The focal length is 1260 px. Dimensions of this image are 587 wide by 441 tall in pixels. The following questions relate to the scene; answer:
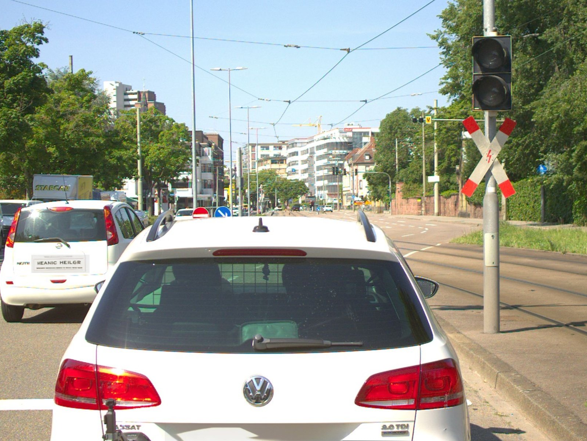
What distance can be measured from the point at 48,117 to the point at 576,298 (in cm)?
3991

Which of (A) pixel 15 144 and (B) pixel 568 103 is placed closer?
(B) pixel 568 103

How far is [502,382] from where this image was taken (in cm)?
1016

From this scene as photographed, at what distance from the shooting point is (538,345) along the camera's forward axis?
38.9 feet

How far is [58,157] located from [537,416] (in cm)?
5695

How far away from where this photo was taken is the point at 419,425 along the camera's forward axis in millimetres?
4403

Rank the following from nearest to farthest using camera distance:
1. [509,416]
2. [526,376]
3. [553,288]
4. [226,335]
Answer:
[226,335]
[509,416]
[526,376]
[553,288]

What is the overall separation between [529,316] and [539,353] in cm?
356

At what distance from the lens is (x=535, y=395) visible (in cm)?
885

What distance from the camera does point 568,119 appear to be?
170ft

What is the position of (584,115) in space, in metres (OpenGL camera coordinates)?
(11.87, 4.23, -51.23)

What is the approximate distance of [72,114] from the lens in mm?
71806

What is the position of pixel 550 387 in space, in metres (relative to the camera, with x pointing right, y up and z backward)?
(1.88, -1.21, -9.21)

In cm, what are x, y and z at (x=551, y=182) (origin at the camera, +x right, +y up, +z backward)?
(1410, 206, -6856)

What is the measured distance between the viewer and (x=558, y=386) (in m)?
9.23

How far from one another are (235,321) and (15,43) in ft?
173

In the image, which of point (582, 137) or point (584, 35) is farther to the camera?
point (582, 137)

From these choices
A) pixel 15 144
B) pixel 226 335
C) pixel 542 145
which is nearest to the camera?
pixel 226 335

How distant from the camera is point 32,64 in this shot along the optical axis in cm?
5533

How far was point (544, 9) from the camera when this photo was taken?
5714cm

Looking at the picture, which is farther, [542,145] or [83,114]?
[83,114]

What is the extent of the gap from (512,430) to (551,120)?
1876 inches

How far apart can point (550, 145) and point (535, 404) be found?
168 feet
